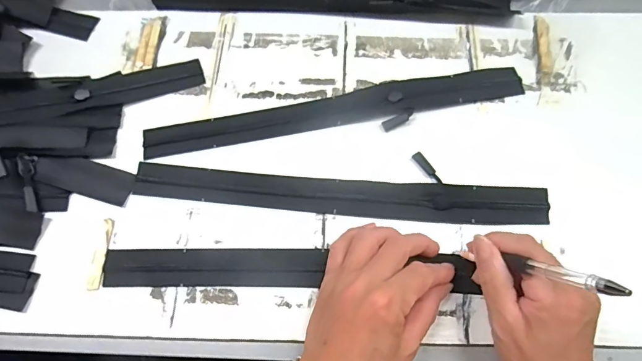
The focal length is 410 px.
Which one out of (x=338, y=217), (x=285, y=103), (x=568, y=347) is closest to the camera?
(x=568, y=347)

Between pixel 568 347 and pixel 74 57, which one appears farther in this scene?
pixel 74 57

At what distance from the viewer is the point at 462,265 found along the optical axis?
32.5 cm

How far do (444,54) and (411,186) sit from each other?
146 mm

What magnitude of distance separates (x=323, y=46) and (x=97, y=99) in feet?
0.721

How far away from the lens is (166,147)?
37.2 cm

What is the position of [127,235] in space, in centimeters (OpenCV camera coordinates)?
(-16.4, 4.7, 34.5)

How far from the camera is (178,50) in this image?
1.336 ft

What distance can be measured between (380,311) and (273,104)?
217mm

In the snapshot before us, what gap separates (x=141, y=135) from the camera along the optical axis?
0.375 m

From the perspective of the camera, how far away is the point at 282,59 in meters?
0.401

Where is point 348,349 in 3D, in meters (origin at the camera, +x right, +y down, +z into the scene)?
(0.018, 0.110, 0.266)

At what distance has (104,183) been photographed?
35.7cm

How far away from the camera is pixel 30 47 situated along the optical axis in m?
0.404

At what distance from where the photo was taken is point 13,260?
33.5 cm

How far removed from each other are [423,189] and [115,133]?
0.926 feet

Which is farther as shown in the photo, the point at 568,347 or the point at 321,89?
the point at 321,89

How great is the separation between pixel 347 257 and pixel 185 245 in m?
0.137

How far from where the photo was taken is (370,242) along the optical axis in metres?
0.302

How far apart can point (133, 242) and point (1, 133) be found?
0.151 metres

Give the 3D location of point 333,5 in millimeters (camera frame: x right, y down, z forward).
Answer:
(12, -179, 418)

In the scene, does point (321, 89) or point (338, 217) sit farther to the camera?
point (321, 89)

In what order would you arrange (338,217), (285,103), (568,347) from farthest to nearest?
(285,103) > (338,217) > (568,347)
